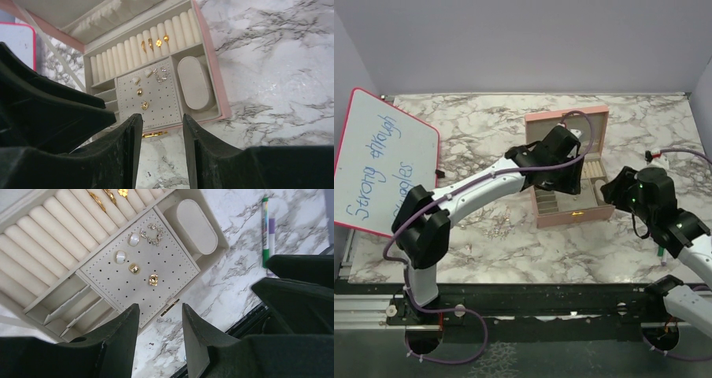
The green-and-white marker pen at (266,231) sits 311 millimeters from the gripper's fingertips.
